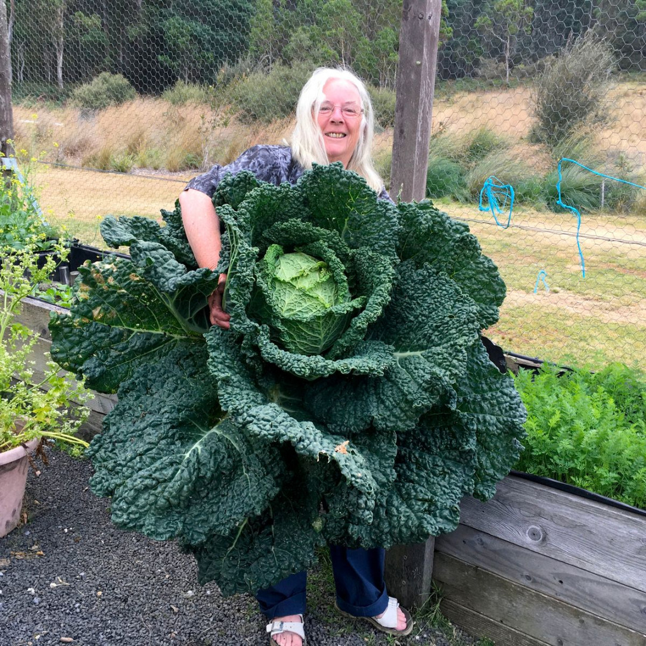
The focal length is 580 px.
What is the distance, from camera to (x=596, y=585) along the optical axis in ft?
4.98

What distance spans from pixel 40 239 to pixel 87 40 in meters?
3.43

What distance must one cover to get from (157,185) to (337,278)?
591 cm

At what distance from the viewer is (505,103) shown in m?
3.03

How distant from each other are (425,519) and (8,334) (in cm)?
252

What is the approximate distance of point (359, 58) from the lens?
3326 millimetres

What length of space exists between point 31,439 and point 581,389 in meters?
2.01

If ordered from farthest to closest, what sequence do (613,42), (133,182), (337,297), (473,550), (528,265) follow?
(133,182) → (528,265) → (613,42) → (473,550) → (337,297)

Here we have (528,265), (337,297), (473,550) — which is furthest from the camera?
(528,265)

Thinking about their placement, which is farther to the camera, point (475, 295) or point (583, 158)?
point (583, 158)

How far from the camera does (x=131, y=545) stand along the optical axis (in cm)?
214

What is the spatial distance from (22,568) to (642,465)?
2.00 m

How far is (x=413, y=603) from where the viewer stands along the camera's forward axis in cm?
188

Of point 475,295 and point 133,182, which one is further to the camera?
point 133,182

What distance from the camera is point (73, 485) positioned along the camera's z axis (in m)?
2.46

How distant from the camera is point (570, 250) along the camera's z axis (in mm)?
3902

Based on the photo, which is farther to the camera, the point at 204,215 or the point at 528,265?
the point at 528,265

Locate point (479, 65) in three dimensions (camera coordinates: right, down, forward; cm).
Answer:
(81, -134, 300)

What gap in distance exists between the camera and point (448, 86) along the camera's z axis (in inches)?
124

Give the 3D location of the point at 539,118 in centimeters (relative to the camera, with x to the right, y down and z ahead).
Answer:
(111, -105, 296)

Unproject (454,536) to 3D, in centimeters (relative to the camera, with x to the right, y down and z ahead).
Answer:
(41, 66, 179)

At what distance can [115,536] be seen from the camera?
2.18 metres

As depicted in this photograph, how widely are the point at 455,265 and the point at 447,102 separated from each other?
213 centimetres
